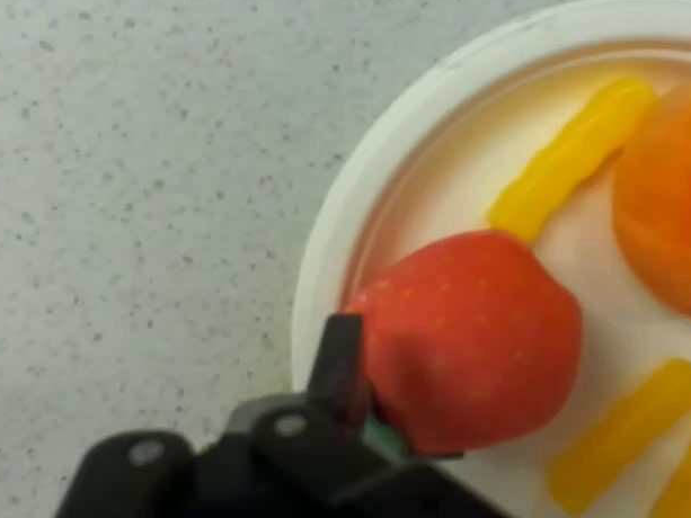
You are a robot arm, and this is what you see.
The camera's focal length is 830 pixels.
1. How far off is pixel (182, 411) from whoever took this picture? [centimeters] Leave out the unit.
22.3
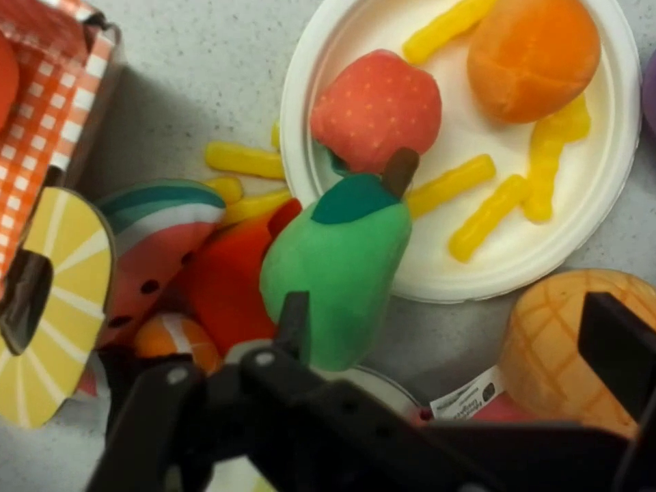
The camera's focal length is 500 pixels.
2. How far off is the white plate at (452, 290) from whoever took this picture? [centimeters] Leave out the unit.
26.0
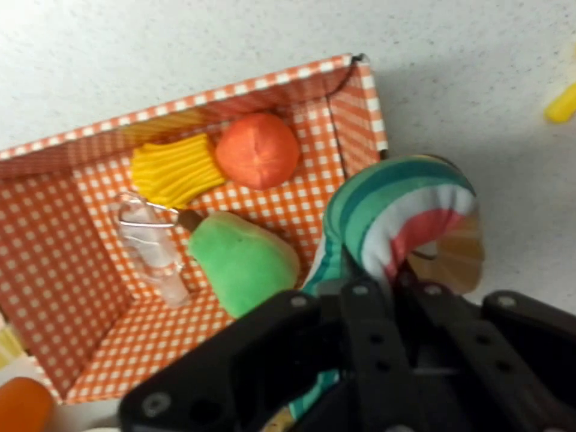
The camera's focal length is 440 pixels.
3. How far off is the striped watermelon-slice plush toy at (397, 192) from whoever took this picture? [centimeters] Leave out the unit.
13.9
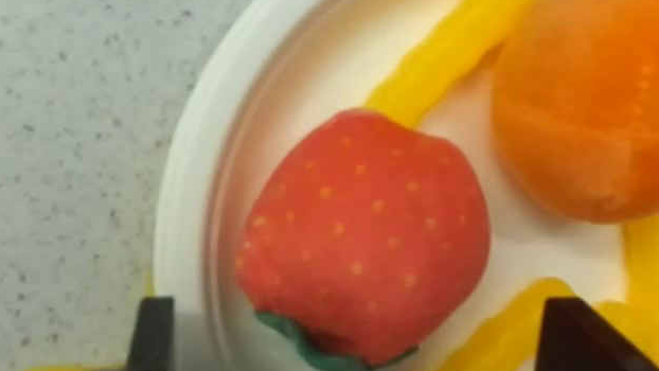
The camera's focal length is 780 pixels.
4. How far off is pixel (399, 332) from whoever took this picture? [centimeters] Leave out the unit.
15.2
